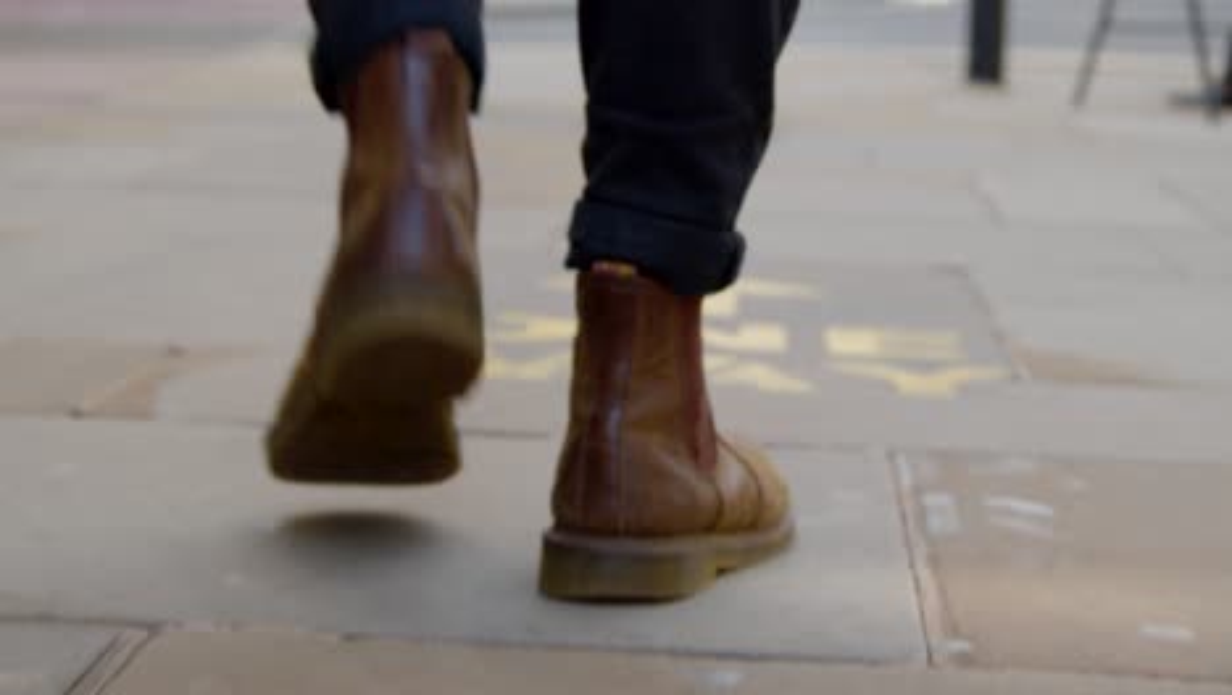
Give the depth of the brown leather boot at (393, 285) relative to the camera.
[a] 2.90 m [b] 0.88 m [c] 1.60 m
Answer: [c] 1.60 m
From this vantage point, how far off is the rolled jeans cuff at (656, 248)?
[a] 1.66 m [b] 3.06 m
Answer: [a] 1.66 m
